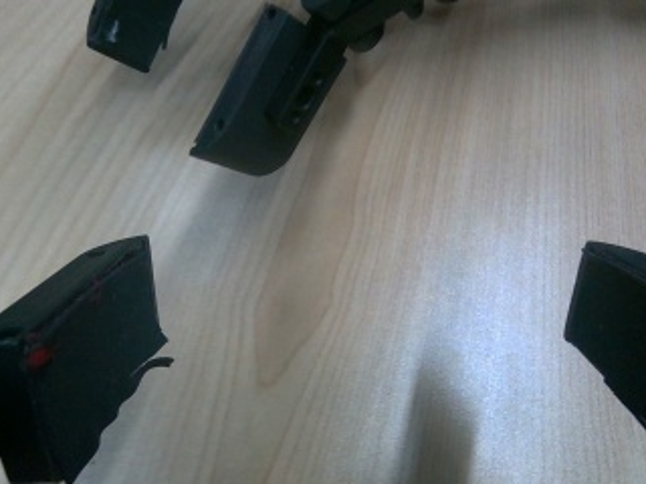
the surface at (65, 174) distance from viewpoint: 162 mm
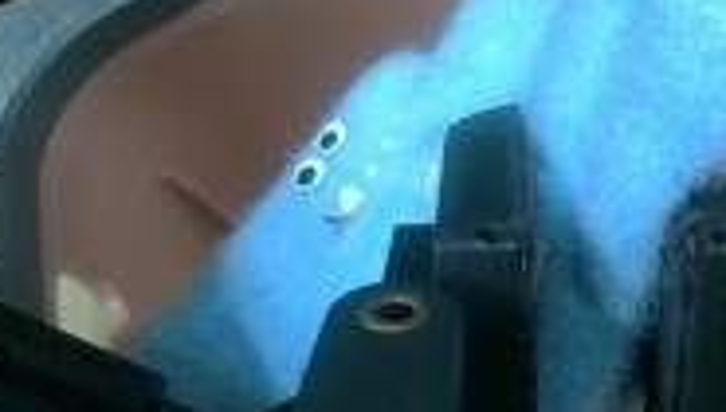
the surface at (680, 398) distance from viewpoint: 77 mm
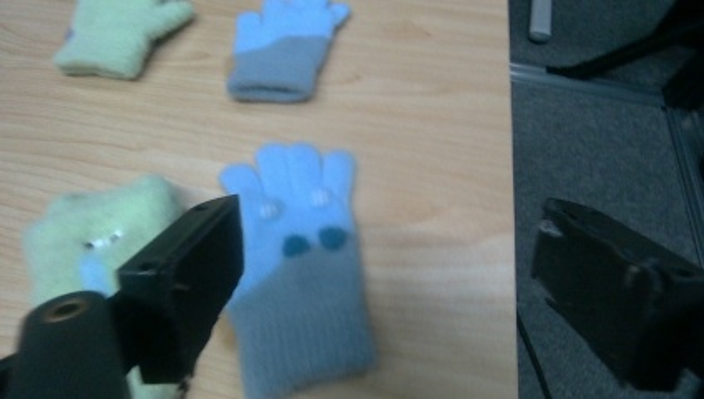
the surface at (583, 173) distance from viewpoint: 998 mm
